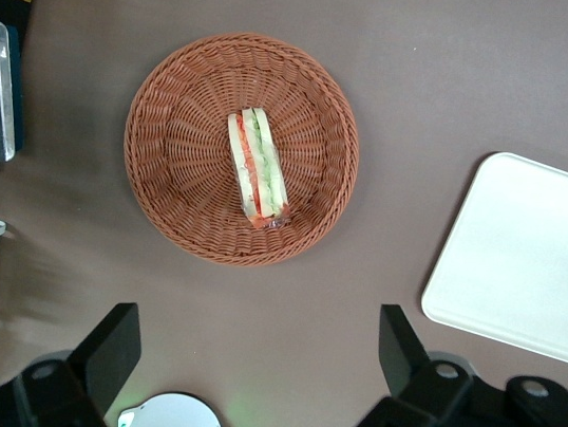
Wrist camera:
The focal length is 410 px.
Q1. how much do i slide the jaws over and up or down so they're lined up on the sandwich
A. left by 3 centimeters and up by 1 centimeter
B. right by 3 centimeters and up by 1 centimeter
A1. A.

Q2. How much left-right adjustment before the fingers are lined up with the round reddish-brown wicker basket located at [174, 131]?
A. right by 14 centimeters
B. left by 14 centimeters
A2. B.

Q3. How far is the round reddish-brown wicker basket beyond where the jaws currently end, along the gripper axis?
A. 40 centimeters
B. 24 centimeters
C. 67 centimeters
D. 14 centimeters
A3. A.

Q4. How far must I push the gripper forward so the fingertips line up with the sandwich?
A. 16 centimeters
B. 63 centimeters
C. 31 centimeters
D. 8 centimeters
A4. C.

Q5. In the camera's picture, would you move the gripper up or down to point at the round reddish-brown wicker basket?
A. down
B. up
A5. B.

